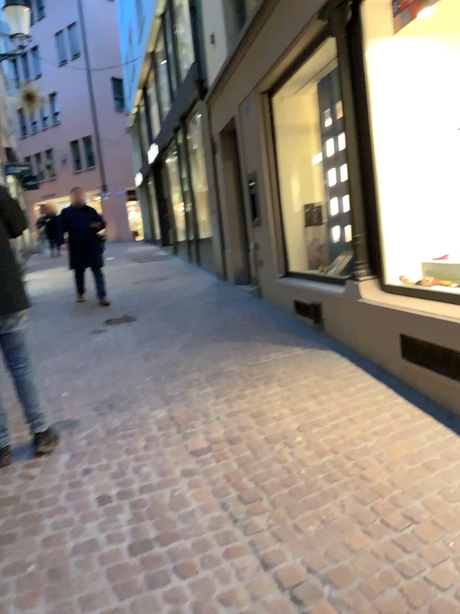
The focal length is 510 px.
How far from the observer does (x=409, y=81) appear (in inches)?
143

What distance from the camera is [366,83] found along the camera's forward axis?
141 inches

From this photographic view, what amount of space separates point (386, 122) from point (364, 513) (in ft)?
8.93

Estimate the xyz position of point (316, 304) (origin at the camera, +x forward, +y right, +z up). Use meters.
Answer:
(4.77, 0.82, -0.04)

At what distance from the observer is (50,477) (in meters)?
2.57

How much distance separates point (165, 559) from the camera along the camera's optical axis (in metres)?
1.92

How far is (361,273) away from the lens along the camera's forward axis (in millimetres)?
3938

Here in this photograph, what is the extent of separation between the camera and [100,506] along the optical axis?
90.0 inches

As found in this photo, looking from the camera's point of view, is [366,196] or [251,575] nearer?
[251,575]

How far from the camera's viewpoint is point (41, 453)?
2.85 m

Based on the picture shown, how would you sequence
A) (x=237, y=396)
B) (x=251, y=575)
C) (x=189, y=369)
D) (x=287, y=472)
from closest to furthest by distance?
(x=251, y=575), (x=287, y=472), (x=237, y=396), (x=189, y=369)

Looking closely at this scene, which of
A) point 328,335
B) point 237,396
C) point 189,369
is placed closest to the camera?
point 237,396

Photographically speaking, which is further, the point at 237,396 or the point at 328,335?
the point at 328,335

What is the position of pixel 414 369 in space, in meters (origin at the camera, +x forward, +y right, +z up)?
(3.13, 1.14, -0.42)

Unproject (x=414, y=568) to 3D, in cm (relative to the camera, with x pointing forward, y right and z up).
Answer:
(177, 64, -93)

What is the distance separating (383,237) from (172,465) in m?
2.25

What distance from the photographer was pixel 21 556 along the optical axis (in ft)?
6.46

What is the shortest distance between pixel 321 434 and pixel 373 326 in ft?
3.56

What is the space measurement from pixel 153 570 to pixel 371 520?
2.85 ft

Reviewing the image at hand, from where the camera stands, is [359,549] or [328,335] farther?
[328,335]

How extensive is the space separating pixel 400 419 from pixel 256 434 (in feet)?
2.64

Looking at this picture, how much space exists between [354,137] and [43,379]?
122 inches

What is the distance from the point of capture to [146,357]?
4.53 m
